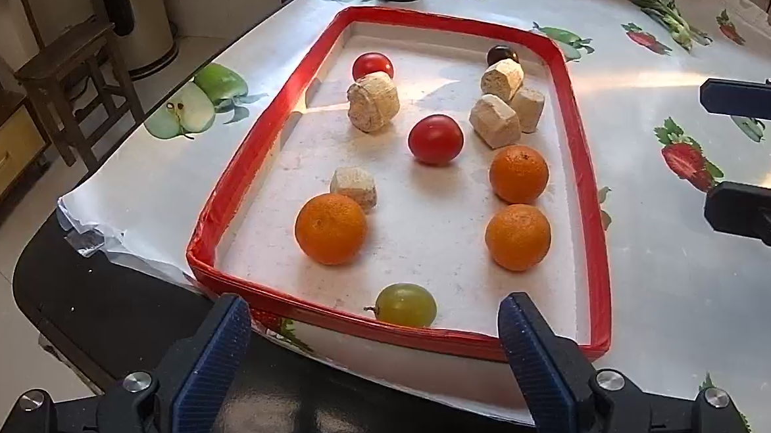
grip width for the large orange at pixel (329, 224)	3 centimetres.
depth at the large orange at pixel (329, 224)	19 centimetres.
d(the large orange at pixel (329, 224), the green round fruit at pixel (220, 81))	19 centimetres.
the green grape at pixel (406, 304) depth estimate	17 centimetres.
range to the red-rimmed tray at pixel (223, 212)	21 centimetres.
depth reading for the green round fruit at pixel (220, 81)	31 centimetres.
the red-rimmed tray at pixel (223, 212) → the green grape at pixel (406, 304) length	11 centimetres.
